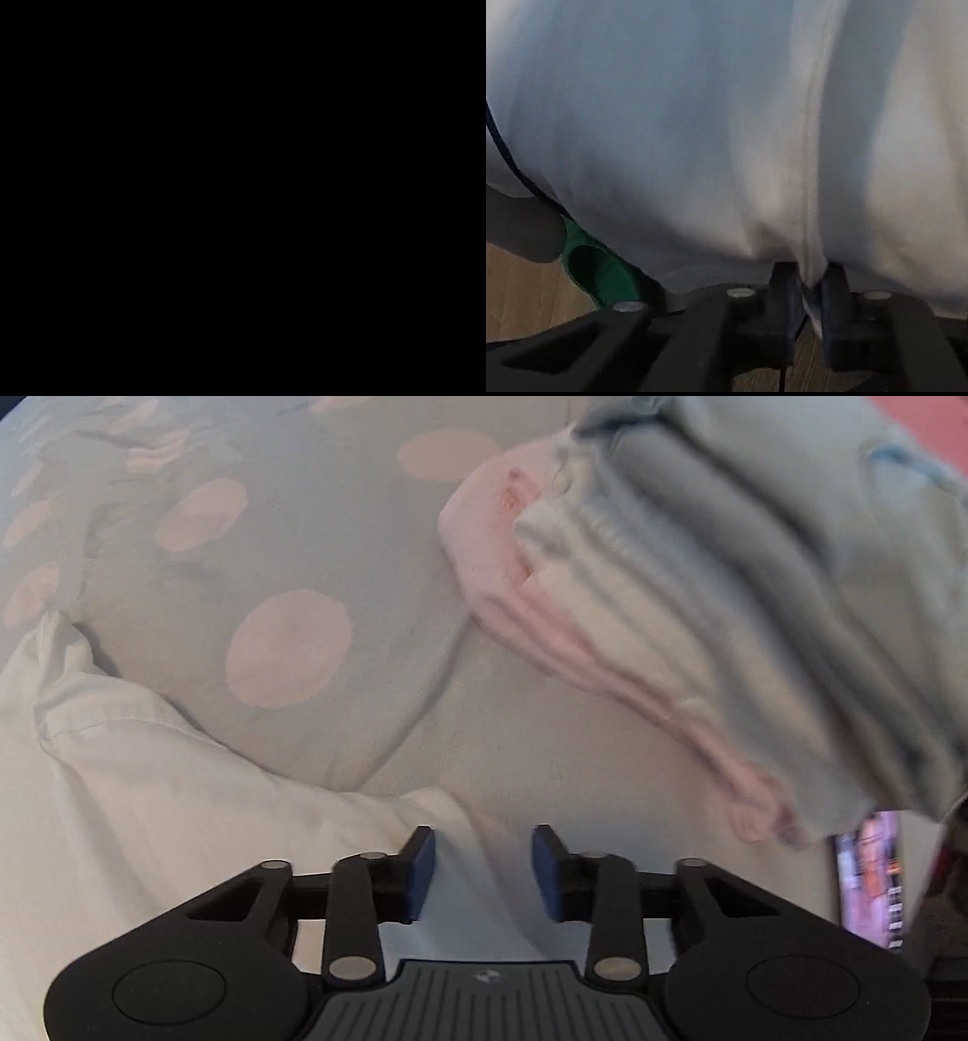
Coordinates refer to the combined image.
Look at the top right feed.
How far is it from pixel (636, 10) over to pixel (529, 56)?
[A] 63 mm
[B] 116 mm
A
Determine the distance from pixel (925, 288) to pixel (773, 311).
[A] 61 mm
[B] 95 mm
[C] 39 mm
C
Calculate the distance from pixel (839, 27) to pixel (929, 98).
25 mm
Quick one: depth of pixel (929, 98)?
[A] 47 mm
[B] 101 mm
B
